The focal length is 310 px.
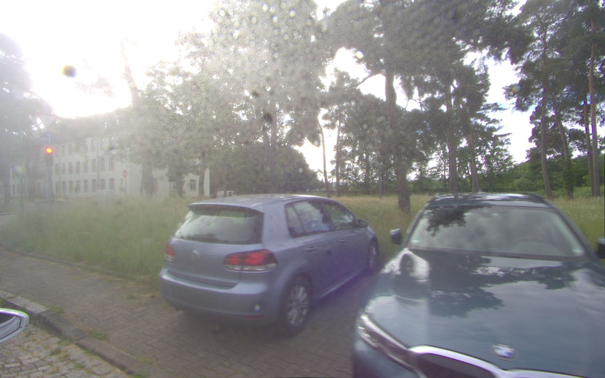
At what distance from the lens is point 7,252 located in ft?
26.0

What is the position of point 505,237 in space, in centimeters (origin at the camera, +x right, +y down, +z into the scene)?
(236, 47, 361)

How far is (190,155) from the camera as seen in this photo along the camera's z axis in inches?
1189

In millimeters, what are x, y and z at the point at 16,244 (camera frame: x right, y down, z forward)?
(-7538, 1262, 8134)

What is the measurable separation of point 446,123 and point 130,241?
7772 millimetres

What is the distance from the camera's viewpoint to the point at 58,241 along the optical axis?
23.5 ft

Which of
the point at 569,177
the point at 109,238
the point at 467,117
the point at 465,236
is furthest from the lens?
the point at 569,177

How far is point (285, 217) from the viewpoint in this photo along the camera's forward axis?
3467 millimetres

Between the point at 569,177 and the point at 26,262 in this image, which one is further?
the point at 569,177

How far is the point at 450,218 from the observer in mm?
3807

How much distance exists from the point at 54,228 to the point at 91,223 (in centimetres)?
222

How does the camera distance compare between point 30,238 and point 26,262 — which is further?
point 30,238

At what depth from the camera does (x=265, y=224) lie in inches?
126

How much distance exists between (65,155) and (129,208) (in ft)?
231

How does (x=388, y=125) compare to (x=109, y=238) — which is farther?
(x=388, y=125)

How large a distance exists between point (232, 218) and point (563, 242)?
3.47 meters

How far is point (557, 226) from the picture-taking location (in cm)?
331

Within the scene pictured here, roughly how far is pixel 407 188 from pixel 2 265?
1221cm

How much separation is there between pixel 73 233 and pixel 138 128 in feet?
39.2

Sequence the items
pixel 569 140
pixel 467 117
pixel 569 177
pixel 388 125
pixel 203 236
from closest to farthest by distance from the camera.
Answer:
1. pixel 203 236
2. pixel 467 117
3. pixel 388 125
4. pixel 569 177
5. pixel 569 140

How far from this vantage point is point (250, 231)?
11.4ft

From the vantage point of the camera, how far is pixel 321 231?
13.3ft

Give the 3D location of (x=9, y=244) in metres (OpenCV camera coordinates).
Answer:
(-8.06, 1.31, 8.50)
